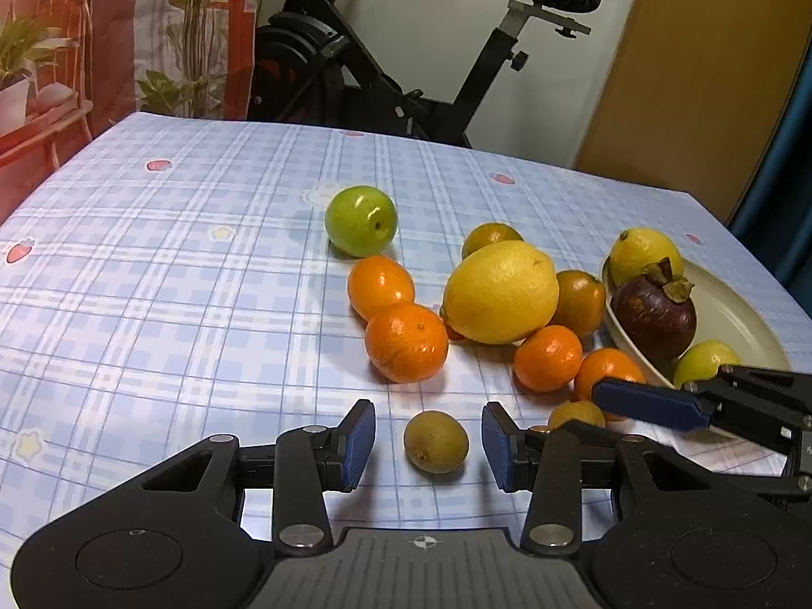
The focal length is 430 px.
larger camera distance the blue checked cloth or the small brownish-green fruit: The blue checked cloth
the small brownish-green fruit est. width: 1.1 in
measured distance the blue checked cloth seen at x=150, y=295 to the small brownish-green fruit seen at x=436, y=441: 7.3 in
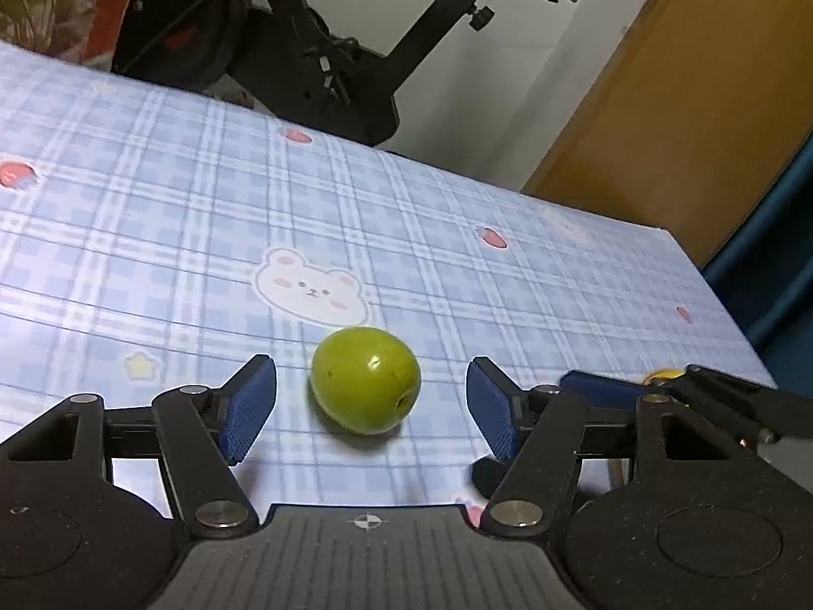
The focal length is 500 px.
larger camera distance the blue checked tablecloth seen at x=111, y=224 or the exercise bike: The exercise bike
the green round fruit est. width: 1.9 in
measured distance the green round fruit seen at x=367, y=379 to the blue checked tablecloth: 6.3 in
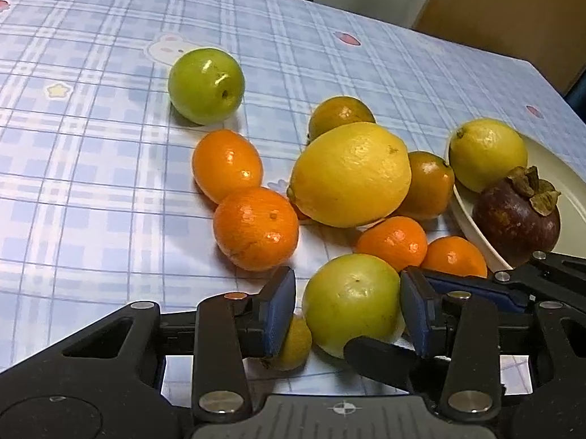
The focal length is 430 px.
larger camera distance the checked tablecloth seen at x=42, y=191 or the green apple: The green apple
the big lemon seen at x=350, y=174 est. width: 2.5 in
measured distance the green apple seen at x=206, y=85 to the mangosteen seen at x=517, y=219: 7.9 in
